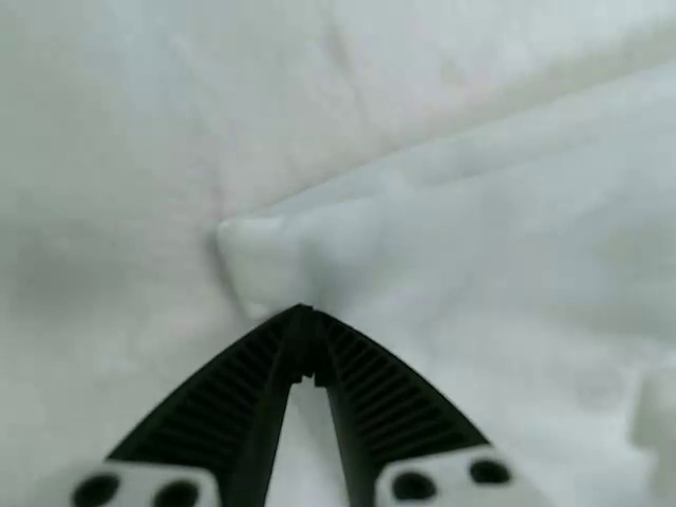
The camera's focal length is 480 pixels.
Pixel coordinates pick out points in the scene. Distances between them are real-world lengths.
distance between the spot at pixel (x=642, y=344) and the spot at pixel (x=656, y=355): 0.6 cm.
less depth (the spot at pixel (x=642, y=344) vs the spot at pixel (x=593, y=25)): The spot at pixel (x=593, y=25).
the spot at pixel (x=661, y=249) → the spot at pixel (x=593, y=25) length: 5.8 cm.
